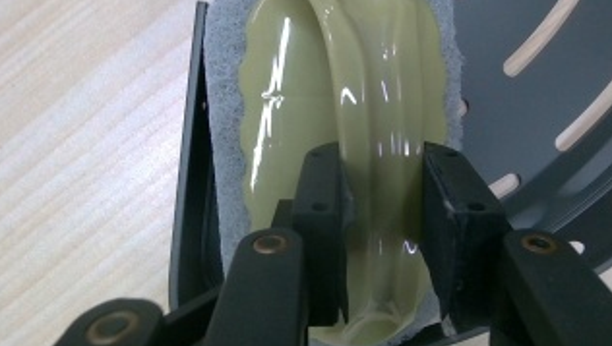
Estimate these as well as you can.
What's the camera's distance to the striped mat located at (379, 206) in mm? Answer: I can't spot any striped mat.
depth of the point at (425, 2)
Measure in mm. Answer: 101 millimeters
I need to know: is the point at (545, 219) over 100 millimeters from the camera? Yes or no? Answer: yes
